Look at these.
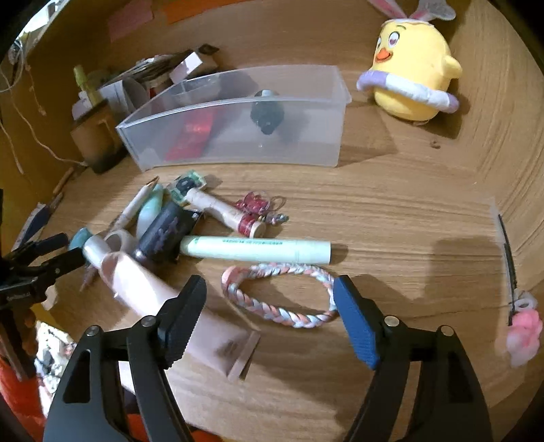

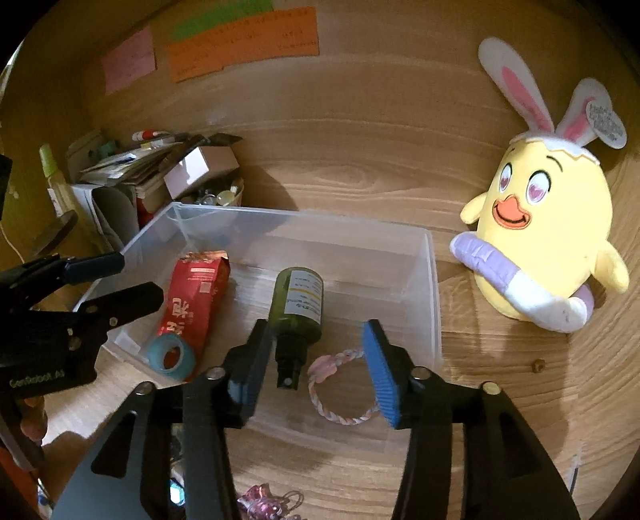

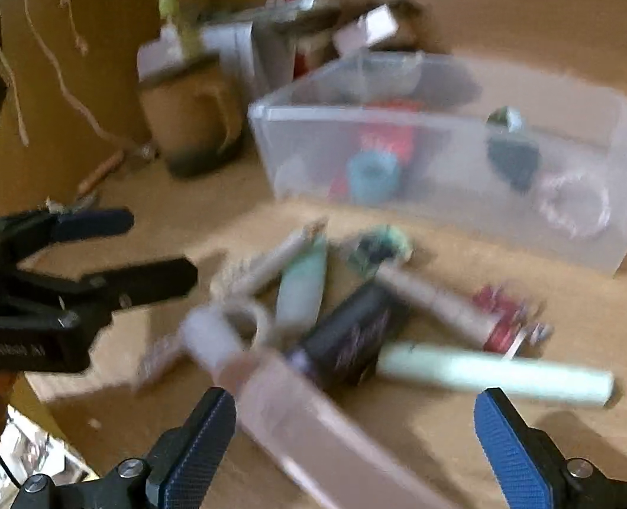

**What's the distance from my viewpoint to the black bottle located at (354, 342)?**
5.5 inches

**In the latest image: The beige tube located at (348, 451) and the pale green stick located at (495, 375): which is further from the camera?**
the pale green stick

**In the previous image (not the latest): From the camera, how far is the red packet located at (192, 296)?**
8.2 inches

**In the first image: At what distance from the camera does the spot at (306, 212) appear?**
6.5 inches

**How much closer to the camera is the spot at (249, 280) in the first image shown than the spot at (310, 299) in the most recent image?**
1.9 inches

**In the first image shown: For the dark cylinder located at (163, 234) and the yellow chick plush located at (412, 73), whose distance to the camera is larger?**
the yellow chick plush

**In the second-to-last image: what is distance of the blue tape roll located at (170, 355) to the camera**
6.8 inches

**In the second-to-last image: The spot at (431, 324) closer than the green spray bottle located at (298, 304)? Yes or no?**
yes

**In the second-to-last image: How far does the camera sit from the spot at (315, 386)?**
6.5 inches

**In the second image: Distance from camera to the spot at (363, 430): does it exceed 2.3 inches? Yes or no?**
yes

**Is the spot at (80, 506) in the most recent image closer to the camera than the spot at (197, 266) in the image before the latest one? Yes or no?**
yes

